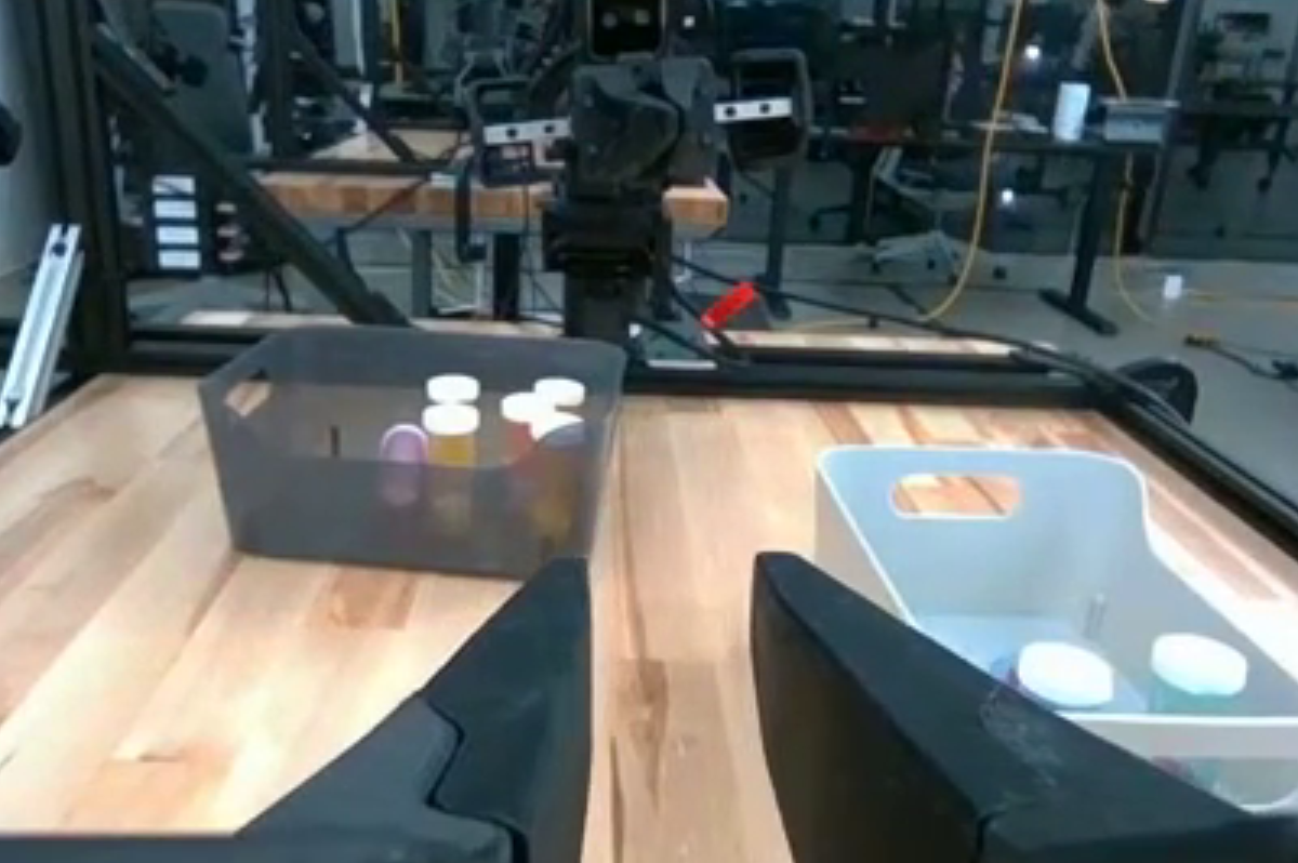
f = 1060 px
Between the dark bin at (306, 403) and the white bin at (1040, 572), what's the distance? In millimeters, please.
Just about 384 millimeters.

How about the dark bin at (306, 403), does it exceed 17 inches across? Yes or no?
no

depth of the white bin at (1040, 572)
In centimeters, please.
45.8 centimeters.

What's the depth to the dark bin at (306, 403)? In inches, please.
Somewhere near 23.2 inches.

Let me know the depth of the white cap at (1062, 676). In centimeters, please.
The camera is 34.8 centimeters from the white cap at (1062, 676).

